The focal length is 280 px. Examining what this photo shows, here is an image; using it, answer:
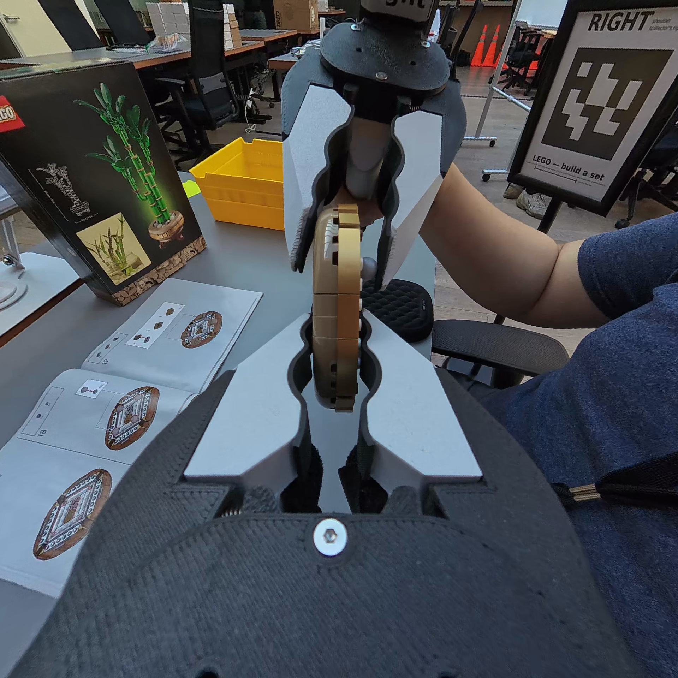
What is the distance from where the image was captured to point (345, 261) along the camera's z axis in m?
0.102

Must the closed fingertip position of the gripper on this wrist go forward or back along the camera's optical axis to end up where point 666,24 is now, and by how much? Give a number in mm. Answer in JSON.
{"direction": "forward", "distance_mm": 279}

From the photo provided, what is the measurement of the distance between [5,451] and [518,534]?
46.9 centimetres

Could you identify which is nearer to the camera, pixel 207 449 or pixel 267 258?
pixel 207 449

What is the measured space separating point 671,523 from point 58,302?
2.336 feet

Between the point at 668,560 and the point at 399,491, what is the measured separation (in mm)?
185

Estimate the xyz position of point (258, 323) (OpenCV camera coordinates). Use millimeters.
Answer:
(-121, -23, 429)

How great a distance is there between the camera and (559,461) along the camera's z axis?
0.208 m

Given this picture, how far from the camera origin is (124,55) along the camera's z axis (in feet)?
6.410

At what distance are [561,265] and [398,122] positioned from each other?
292 millimetres

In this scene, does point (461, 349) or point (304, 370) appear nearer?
point (304, 370)

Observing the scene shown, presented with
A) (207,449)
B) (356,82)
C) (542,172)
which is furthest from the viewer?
(542,172)

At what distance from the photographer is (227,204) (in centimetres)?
57.9

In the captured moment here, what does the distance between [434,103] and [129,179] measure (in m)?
0.429

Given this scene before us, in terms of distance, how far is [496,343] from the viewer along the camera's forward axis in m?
0.487

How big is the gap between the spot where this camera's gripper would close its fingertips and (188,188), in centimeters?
79.4

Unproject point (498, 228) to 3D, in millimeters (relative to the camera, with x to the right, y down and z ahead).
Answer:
(175, -121, 312)

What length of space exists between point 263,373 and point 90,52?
3.494 meters

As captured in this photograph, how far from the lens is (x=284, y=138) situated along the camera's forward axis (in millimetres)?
136

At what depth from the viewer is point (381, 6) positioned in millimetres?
156

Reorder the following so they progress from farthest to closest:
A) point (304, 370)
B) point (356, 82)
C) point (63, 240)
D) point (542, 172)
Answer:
1. point (542, 172)
2. point (63, 240)
3. point (356, 82)
4. point (304, 370)

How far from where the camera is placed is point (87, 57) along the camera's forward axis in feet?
6.514

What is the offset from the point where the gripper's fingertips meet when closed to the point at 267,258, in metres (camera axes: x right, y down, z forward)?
(-0.135, -0.138, 0.383)

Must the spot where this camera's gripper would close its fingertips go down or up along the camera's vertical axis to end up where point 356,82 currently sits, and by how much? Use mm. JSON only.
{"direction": "up", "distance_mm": 122}

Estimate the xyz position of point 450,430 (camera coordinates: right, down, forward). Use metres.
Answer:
(0.029, 0.024, 0.074)

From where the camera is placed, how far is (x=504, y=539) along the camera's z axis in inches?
2.09

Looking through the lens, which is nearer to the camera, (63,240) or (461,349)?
(63,240)
